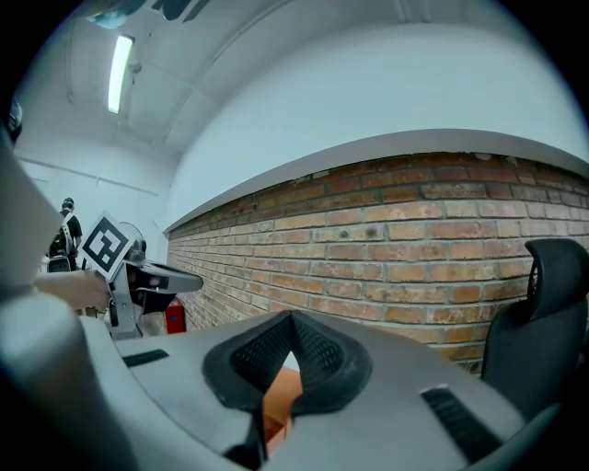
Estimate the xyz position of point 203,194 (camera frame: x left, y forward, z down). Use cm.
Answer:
(55.2, 73.2, -25.1)

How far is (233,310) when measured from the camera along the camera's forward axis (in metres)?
0.659

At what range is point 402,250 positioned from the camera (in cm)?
32.1

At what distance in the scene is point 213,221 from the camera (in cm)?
89.8

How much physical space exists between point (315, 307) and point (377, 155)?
51.4cm

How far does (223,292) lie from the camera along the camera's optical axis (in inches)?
28.75

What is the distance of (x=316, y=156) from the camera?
0.380 m

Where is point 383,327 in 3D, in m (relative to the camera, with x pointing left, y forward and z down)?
(-0.248, 0.312, 0.260)

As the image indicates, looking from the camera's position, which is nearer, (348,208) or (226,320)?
(348,208)

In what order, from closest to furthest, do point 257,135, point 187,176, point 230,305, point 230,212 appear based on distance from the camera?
point 257,135 < point 230,305 < point 230,212 < point 187,176

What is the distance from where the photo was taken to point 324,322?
8.8cm

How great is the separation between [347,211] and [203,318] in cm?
119.5

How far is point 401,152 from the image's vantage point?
301mm

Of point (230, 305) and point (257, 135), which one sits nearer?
point (257, 135)

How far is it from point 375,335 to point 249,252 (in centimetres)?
63.0

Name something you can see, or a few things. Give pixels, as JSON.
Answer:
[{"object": "box", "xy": [281, 403]}]

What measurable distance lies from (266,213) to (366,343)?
60.1 cm

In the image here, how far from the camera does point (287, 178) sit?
502 millimetres
